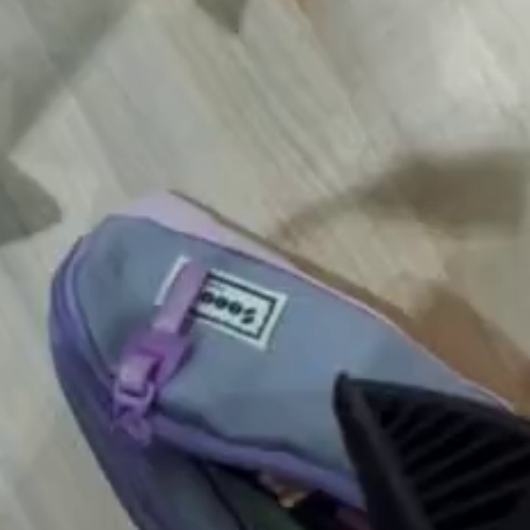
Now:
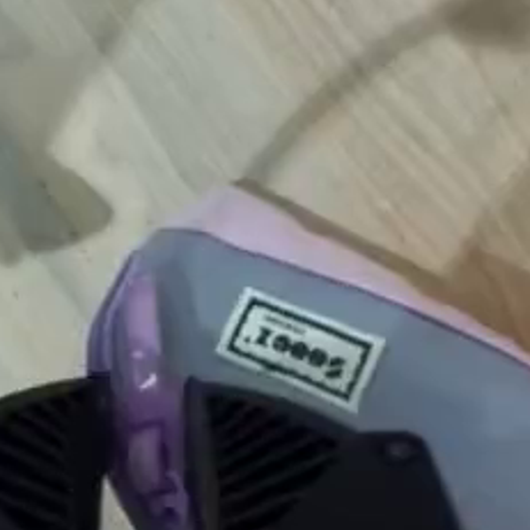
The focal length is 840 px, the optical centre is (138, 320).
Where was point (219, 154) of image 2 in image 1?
[154, 169]
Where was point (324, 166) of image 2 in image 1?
[238, 183]
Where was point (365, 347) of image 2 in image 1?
[272, 301]
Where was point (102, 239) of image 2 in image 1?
[49, 235]
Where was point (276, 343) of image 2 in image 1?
[203, 296]
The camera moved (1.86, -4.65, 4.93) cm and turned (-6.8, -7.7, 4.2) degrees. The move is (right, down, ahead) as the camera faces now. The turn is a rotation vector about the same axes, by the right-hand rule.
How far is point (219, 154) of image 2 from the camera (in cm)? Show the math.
Match in image 1: (154, 169)
Lens distortion: small
Without the rotation = (154, 169) rotated by (6.8, 7.7, -4.2) degrees = (255, 56)
Shift in y = 56 - 154 = -98 px
Pixels from centre = 56 - 320 = -264 px
Depth = (focal length * move down - pixels from centre * move ahead) / shift = (840 * (-4.65) - (-264) * 4.93) / (-98) = (-3906 - (-1301.52)) / (-98) = -2604.48 / (-98) = 26.6 cm
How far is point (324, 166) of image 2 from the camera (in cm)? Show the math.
Match in image 1: (238, 183)
Lens distortion: small
Without the rotation = (238, 183) rotated by (6.8, 7.7, -4.2) degrees = (345, 61)
Shift in y = 61 - 166 = -105 px
Pixels from centre = 61 - 320 = -259 px
Depth = (focal length * move down - pixels from centre * move ahead) / shift = (840 * (-4.65) - (-259) * 4.93) / (-105) = (-3906 - (-1276.87)) / (-105) = -2629.13 / (-105) = 25.0 cm
